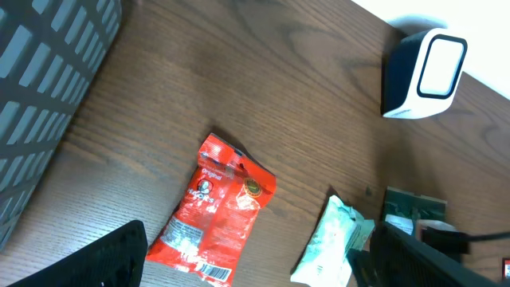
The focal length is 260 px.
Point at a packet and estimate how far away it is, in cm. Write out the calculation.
Position in the image: (197, 246)
Edges: (183, 198), (250, 232)
Size in the image = sqrt((250 - 183)^2 + (232 - 198)^2) = 75 px
Real size: about 9.1 cm
Distance from the camera = focal length * real size / size in the image = 260 * 9.1 / 75 = 31.5 cm
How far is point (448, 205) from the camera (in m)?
0.47
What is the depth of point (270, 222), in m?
0.36
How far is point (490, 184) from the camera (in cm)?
50.2
